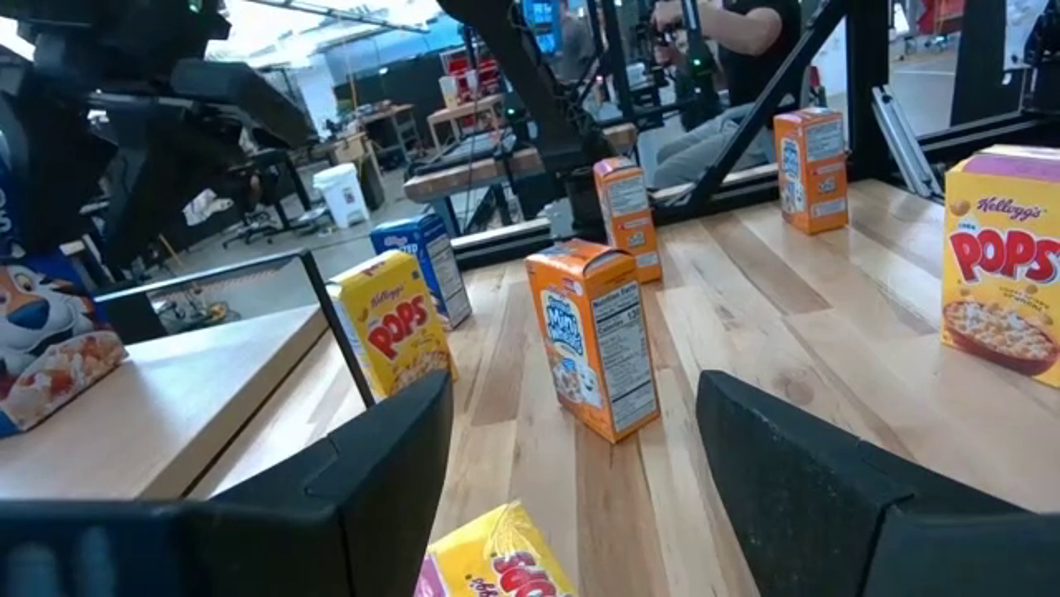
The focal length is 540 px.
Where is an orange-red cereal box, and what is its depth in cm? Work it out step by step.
Position in the image: (616, 173)
Edges: (615, 158), (640, 280)
Apparent span = √((640 − 615)² + (280 − 158)²) = 125 px
Physical span ≈ 13.0 cm
Distance from the camera = focal length × physical span / apparent span = 540 × 13.0 / 125 = 56.2 cm
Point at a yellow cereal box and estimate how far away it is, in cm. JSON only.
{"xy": [1002, 184], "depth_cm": 29.4}
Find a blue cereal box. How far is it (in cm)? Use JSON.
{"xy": [414, 234], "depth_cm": 55.6}
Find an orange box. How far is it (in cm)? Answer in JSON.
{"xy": [583, 272], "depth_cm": 31.6}
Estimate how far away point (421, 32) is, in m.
4.217
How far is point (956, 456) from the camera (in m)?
0.282
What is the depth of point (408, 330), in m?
0.453
